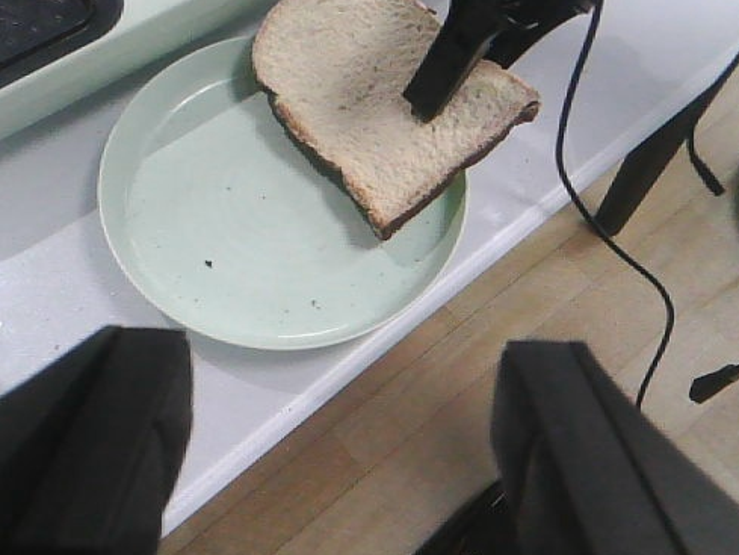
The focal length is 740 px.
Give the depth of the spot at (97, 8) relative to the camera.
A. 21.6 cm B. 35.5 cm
B
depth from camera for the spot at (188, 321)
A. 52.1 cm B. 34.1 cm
B
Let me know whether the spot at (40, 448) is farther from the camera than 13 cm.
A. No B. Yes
A
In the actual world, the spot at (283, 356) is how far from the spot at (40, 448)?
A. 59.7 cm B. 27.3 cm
B
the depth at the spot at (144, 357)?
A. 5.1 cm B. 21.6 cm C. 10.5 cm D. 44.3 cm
C
